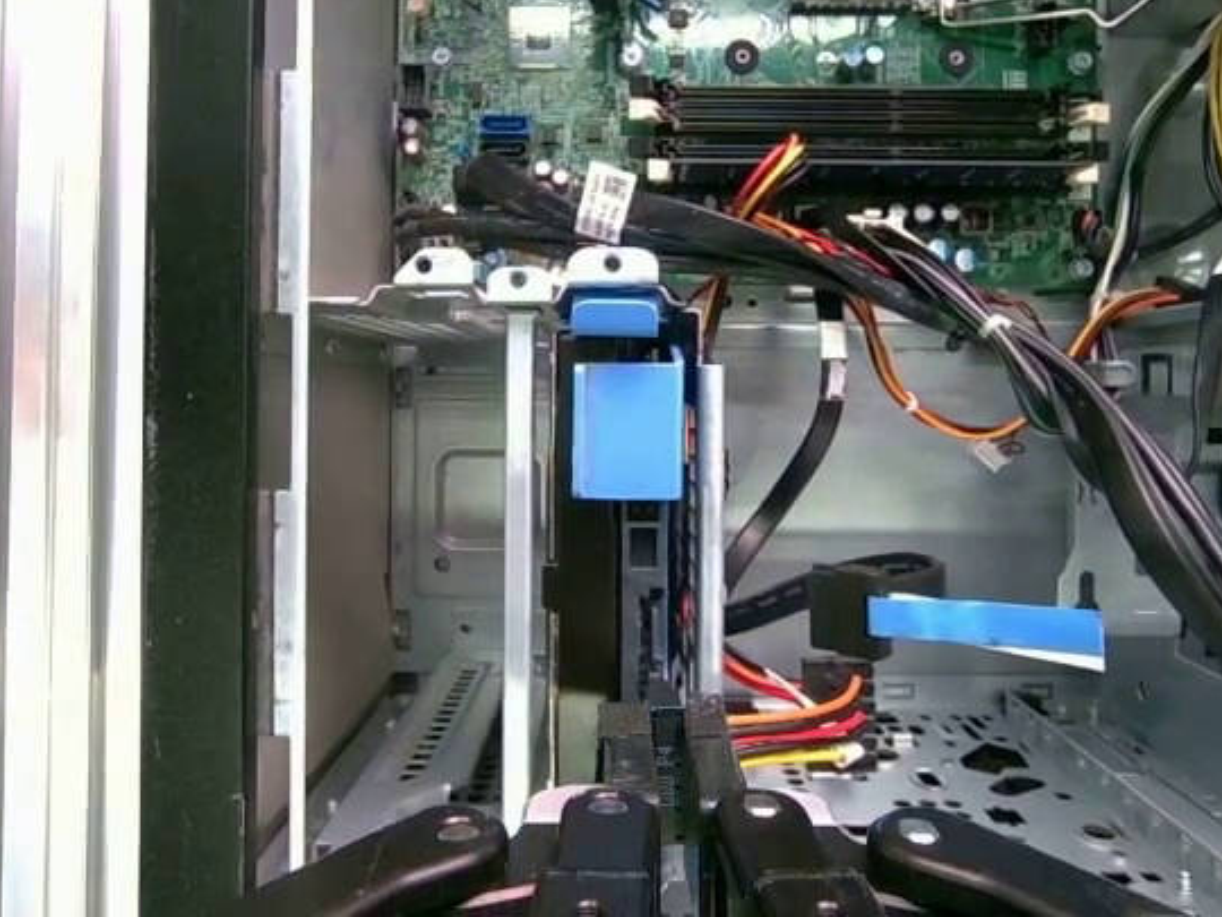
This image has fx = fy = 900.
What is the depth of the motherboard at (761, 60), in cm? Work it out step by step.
Real size: about 24.2 cm
Opposite edges: (401, 60), (1096, 60)
Apparent size = 1096 - 401 = 695 px
Depth = focal length * real size / apparent size = 900 * 24.2 / 695 = 31.3 cm
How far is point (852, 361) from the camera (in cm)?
33.0
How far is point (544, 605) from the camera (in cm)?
17.7
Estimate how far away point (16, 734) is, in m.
0.330
